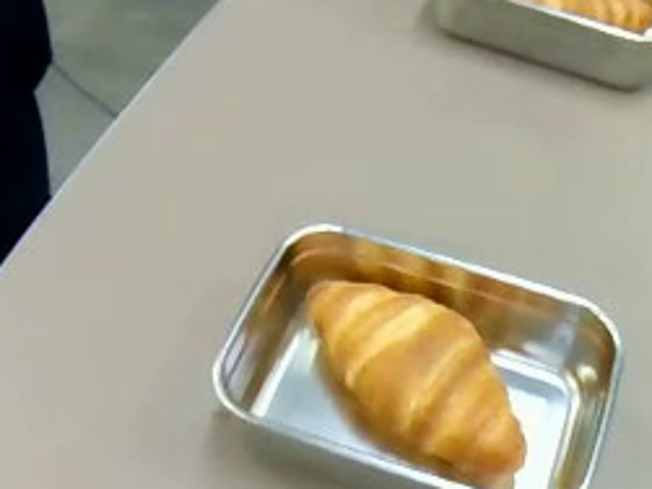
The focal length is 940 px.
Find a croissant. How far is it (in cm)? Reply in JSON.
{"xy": [422, 381], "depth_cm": 46.3}
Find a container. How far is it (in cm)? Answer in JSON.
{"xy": [554, 347], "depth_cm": 50.9}
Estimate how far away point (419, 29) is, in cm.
68.2
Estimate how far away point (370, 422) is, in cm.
48.0
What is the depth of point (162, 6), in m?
2.077
